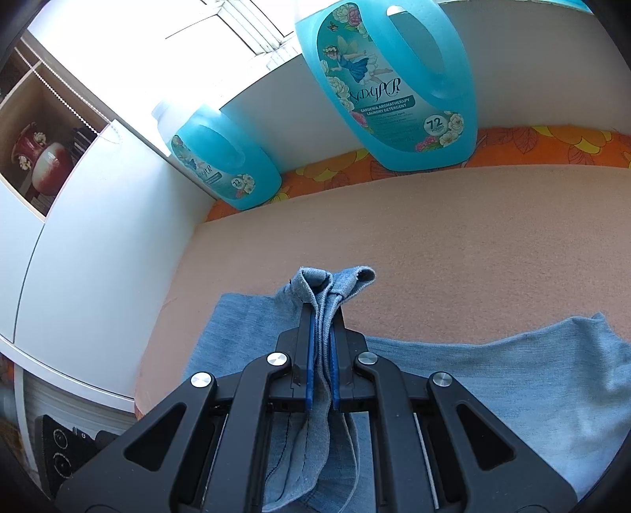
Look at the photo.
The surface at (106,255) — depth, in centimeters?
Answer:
40.4 centimeters
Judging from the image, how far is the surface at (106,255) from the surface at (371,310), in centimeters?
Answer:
55.5 centimeters
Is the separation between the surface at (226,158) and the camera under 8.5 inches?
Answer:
No
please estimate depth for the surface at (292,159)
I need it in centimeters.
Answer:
40.4 centimeters
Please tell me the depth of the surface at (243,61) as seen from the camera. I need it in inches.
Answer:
29.9 inches
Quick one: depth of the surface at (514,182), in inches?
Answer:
6.8 inches
